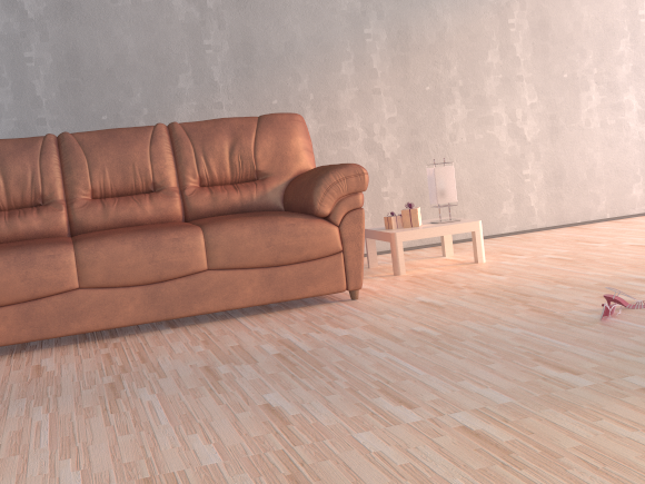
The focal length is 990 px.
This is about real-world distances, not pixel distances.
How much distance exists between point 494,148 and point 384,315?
285 centimetres

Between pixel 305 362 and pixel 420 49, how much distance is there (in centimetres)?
360

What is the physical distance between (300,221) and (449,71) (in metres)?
2.46

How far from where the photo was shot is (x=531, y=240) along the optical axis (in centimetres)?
634

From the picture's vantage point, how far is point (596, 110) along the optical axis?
6.94 metres

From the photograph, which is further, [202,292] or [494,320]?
[202,292]

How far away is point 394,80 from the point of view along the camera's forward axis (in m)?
6.54

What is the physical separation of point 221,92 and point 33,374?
2812 millimetres

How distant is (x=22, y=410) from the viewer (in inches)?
130

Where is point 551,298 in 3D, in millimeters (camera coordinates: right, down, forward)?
(970, 241, 4131)

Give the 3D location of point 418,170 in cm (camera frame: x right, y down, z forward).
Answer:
(65, -48, 662)

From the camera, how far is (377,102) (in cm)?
652

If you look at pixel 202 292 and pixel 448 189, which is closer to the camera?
pixel 202 292

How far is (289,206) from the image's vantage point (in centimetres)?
511

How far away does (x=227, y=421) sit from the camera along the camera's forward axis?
111 inches

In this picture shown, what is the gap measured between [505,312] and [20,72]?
11.3 ft

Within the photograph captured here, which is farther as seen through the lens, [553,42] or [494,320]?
[553,42]

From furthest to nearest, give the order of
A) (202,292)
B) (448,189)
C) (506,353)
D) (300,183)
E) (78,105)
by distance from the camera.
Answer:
(78,105) → (448,189) → (300,183) → (202,292) → (506,353)

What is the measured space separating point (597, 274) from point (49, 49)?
3.47 m

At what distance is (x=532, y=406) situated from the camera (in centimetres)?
257

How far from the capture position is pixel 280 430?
2.67m

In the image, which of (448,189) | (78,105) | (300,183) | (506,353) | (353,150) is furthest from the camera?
(353,150)

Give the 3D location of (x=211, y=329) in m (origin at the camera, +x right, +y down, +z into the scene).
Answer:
(-0.48, 0.39, 4.40)
